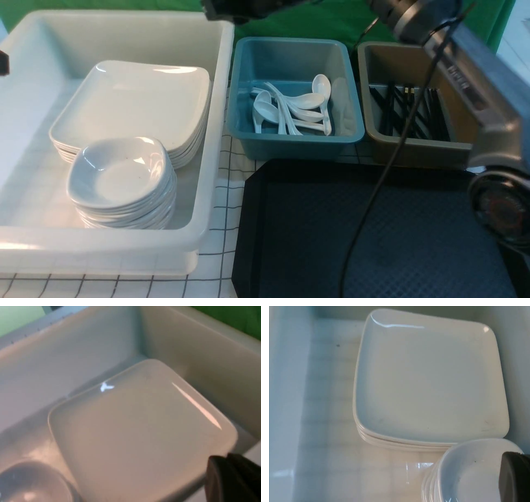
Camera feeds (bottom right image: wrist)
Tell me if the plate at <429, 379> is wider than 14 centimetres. Yes.
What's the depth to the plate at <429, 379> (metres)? 0.398 metres.
